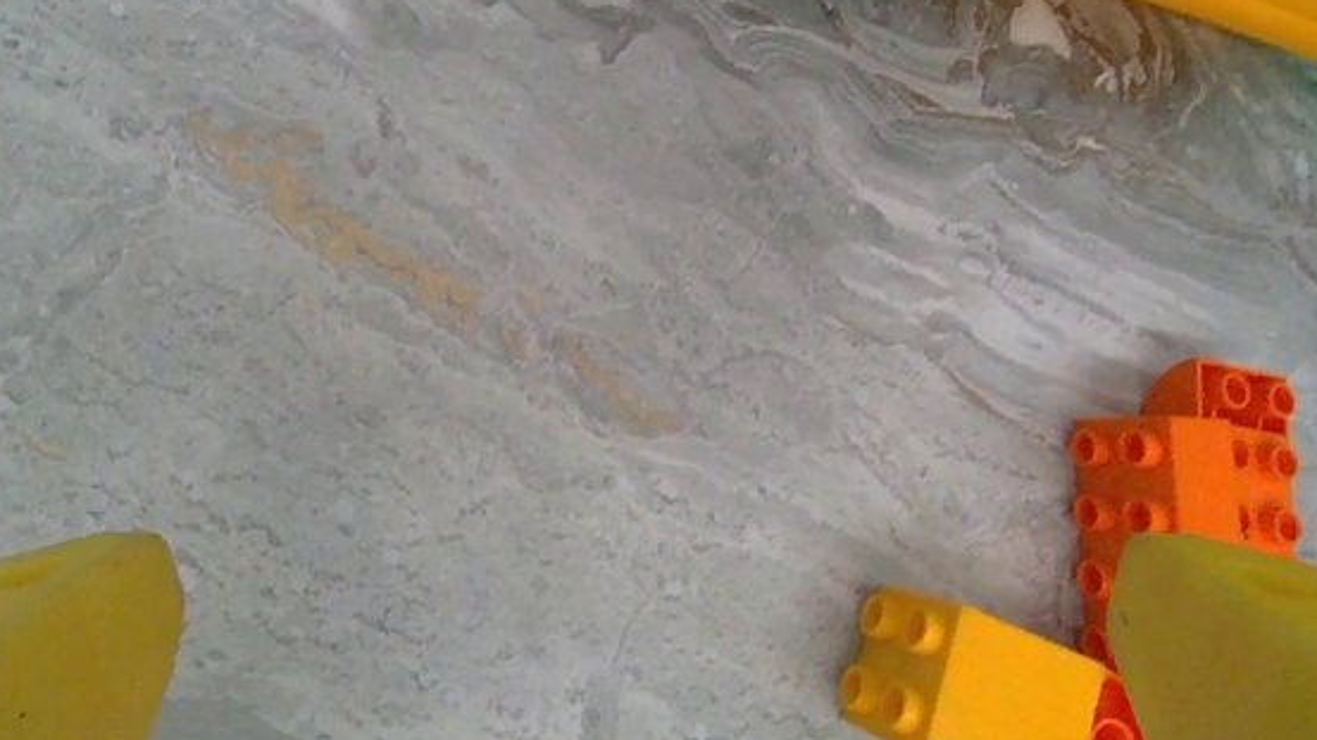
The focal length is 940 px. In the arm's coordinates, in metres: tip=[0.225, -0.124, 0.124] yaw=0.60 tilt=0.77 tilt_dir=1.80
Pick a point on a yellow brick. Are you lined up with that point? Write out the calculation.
Yellow brick: pixel (970, 693)
Where the gripper would land if lowered vertically: (468, 534)
Error right in the image ~ 0.098 m
Error up in the image ~ -0.031 m
Image right, in the arm's axes = (cos(yaw), sin(yaw)) = (cos(0.60), sin(0.60)) = (0.825, 0.565)
Image up, in the arm's axes = (-sin(yaw), cos(yaw)) = (-0.565, 0.825)
Move = error right * image right + error up * image up = 0.098 * (0.825, 0.565) + (-0.031) * (-0.565, 0.825) = (0.098, 0.030) m
Target = tip + move = (0.225, -0.124) + (0.098, 0.030) = (0.323, -0.094) m
Length of the move = sqrt(0.098**2 + 0.030**2) = 0.102 m
Lined up (within 0.02 m)? 0.102 >= 0.02, so no
